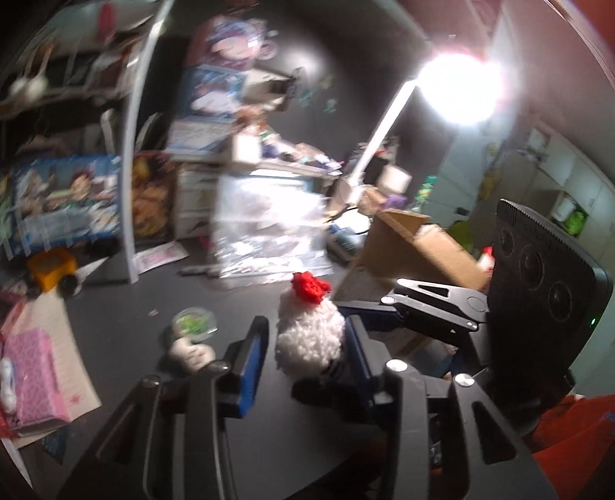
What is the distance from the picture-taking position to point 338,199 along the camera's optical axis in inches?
23.31

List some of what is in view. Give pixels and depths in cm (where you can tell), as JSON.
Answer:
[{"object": "dark table", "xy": [127, 327], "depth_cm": 21.9}, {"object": "cardboard box", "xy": [415, 246], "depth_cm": 24.2}, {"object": "shiny clear plastic package", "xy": [269, 226]}, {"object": "yellow toy vehicle", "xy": [49, 267]}, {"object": "pink patterned box", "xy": [32, 379]}]

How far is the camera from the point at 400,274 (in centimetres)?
27.1

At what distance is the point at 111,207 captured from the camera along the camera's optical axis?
0.220 meters

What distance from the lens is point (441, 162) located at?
0.607 m

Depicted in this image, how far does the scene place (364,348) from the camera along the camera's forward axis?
0.091 metres

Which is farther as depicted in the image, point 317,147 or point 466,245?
point 466,245

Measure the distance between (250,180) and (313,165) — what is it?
0.160 m

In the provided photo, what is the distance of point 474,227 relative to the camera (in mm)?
2251

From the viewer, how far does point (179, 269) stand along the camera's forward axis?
32.8 cm

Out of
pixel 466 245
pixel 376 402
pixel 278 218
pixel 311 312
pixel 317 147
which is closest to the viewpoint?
pixel 376 402

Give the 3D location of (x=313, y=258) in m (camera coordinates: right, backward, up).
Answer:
(0.013, -0.454, 0.002)

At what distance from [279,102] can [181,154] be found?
31.6cm

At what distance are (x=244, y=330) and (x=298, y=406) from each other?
12.0cm

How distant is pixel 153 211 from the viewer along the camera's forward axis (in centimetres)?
31.9

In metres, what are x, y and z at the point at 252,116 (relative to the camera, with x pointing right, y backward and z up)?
(-0.098, -0.364, 0.261)

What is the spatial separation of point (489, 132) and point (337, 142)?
1.622 metres

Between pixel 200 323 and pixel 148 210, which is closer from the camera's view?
pixel 200 323
